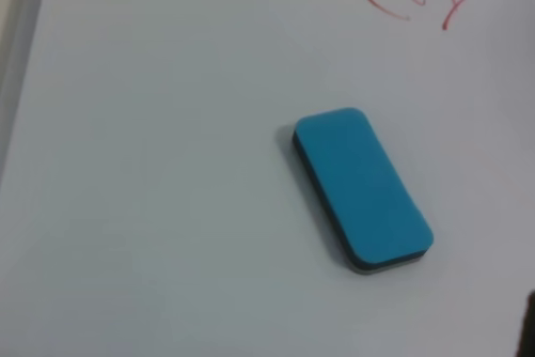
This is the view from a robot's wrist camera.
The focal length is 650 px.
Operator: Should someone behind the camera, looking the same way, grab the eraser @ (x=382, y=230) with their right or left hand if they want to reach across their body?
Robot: left
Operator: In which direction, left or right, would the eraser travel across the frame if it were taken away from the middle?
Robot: right
